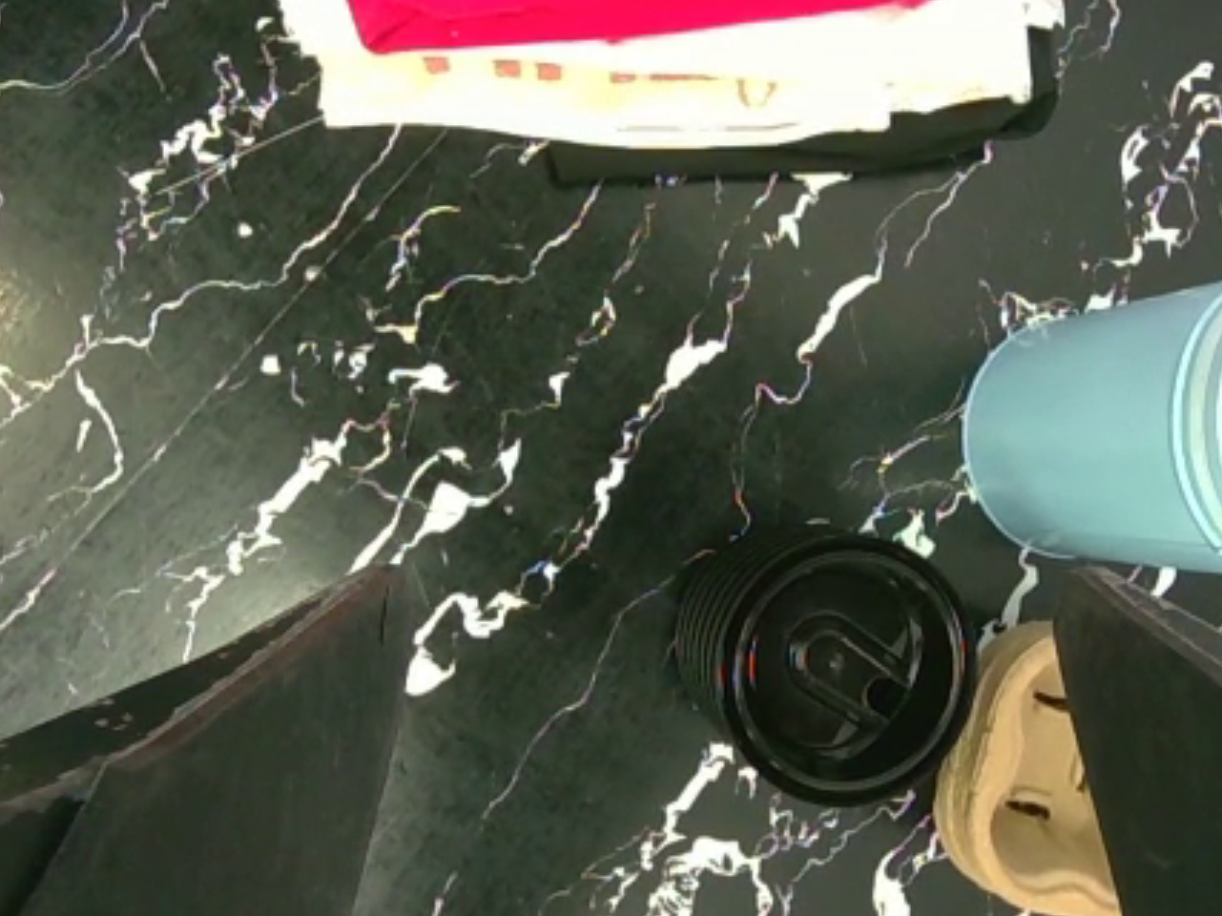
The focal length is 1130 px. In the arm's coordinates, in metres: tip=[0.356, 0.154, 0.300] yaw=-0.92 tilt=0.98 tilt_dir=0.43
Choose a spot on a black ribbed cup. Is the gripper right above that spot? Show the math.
Black ribbed cup: pixel (825, 648)
Where the gripper would land: (504, 555)
Gap right in the picture: about 0.101 m
Gap up in the picture: about -0.032 m
Picture right, in the arm's axes = (cos(yaw), sin(yaw)) = (cos(-0.92), sin(-0.92)) = (0.606, -0.796)
Picture up, in the arm's axes = (-sin(yaw), cos(yaw)) = (0.796, 0.606)
Move = gap right * picture right + gap up * picture up = 0.101 * (0.606, -0.796) + (-0.032) * (0.796, 0.606) = (0.036, -0.100) m
New position = tip + move = (0.356, 0.154) + (0.036, -0.100) = (0.392, 0.054) m
Distance to move = sqrt(0.036^2 + (-0.100)^2) = 0.106 m
Lined up (within 0.02 m)? 0.106 >= 0.02, so no
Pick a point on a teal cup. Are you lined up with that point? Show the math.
Teal cup: pixel (1091, 422)
Where the gripper would land: (504, 555)
Gap right in the picture: about 0.197 m
Gap up in the picture: about 0.047 m
Picture right, in the arm's axes = (cos(yaw), sin(yaw)) = (cos(-0.92), sin(-0.92)) = (0.606, -0.796)
Picture up, in the arm's axes = (-sin(yaw), cos(yaw)) = (0.796, 0.606)
Move = gap right * picture right + gap up * picture up = 0.197 * (0.606, -0.796) + 0.047 * (0.796, 0.606) = (0.157, -0.128) m
New position = tip + move = (0.356, 0.154) + (0.157, -0.128) = (0.513, 0.026) m
Distance to move = sqrt(0.157^2 + (-0.128)^2) = 0.203 m
Lined up (within 0.02 m)? 0.203 >= 0.02, so no
